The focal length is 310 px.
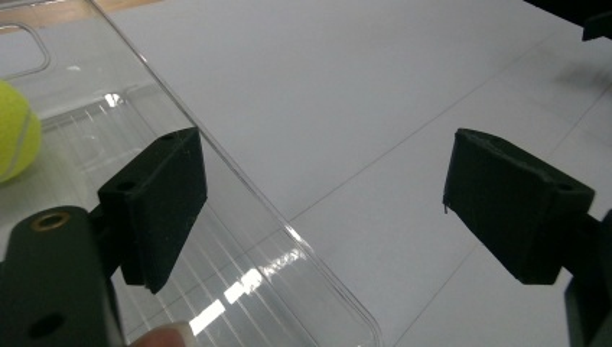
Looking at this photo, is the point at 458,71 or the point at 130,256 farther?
the point at 458,71

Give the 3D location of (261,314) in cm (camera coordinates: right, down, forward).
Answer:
(-2.3, 7.4, 16.4)

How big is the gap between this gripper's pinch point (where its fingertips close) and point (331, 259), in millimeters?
99

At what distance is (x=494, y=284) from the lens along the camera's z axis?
0.642 ft

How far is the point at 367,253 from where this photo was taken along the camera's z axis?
195 mm

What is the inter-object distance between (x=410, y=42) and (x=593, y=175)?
22.2cm

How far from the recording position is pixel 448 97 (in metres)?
0.309

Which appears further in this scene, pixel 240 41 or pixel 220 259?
pixel 240 41

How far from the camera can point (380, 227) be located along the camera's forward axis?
20.8 cm

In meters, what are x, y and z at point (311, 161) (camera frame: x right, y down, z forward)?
(0.004, -0.009, 0.234)

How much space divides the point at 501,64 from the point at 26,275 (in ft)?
1.454

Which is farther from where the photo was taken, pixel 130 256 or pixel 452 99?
pixel 452 99

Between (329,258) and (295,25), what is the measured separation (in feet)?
0.895

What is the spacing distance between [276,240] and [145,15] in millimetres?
290

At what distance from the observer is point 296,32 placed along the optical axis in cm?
34.2

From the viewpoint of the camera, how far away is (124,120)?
0.235 meters

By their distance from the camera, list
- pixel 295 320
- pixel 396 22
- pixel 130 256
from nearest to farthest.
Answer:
pixel 130 256 → pixel 295 320 → pixel 396 22

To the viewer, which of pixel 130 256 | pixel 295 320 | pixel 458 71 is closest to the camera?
pixel 130 256

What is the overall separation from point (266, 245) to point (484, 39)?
390 millimetres

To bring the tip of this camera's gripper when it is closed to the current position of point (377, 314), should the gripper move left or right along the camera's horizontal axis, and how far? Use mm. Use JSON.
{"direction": "right", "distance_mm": 35}

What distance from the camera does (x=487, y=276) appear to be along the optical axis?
7.80 inches

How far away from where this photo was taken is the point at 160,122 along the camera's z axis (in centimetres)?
23.8

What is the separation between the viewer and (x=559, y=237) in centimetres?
7.0

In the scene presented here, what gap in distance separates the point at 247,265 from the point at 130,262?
0.110m

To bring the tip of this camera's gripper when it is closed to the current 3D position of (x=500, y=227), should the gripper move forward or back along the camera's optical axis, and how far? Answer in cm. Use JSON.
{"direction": "back", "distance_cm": 2.7}

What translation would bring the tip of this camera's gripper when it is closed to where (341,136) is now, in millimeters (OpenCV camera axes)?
(24, -25, 146)

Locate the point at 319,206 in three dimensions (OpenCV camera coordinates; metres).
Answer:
(0.009, 0.022, 0.211)
